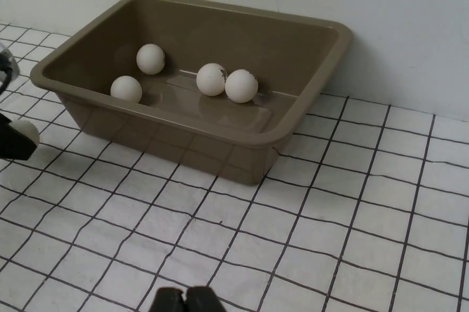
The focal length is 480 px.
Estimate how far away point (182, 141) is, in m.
0.504
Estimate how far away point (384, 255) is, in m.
0.435
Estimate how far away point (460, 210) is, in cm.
45.9
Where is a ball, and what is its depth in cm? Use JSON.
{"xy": [240, 83], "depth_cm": 59.4}
